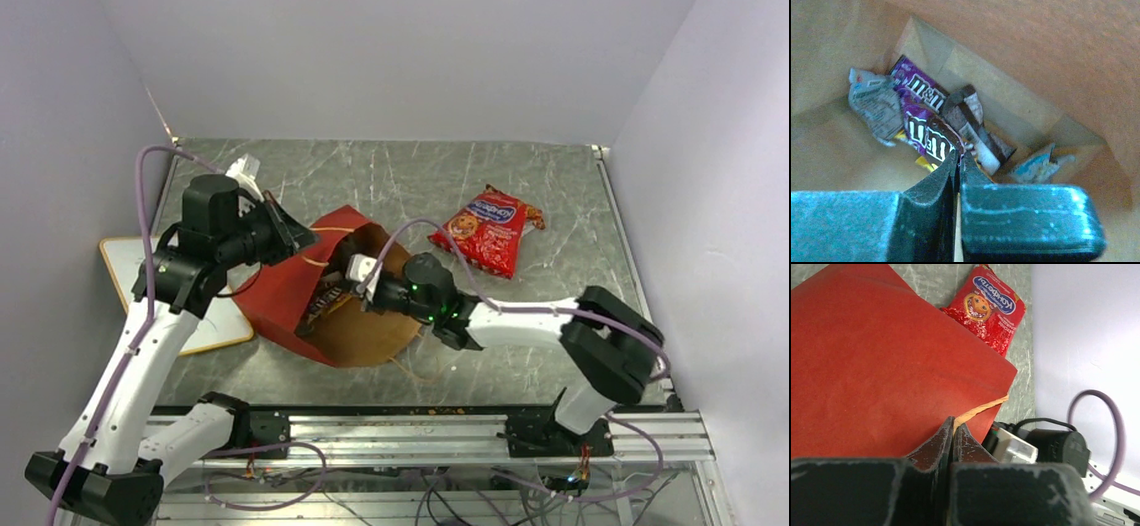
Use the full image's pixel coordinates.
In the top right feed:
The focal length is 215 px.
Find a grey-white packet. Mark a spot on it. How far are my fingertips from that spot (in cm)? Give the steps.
Where the fingertips would meet: at (965, 153), depth ≈ 14.9 cm
Grey-white packet: at (873, 103), depth ≈ 25.9 cm
Ahead = object depth - fingertip depth = 25.9 - 14.9 = 11.0 cm
Right of the fingertips ≈ -11.4 cm
Down from the fingertips ≈ -4.8 cm
Distance = √(ahead² + right² + down²) = √(11.0² + (-11.4)² + (-4.8)²) = 16.6 cm
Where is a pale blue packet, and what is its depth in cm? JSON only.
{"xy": [1033, 163], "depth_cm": 29.2}
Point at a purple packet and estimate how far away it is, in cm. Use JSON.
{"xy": [919, 87], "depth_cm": 30.2}
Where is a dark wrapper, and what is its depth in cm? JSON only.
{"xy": [974, 125], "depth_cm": 28.8}
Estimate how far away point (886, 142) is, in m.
0.256
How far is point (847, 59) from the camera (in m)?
0.214
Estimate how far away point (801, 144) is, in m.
0.190
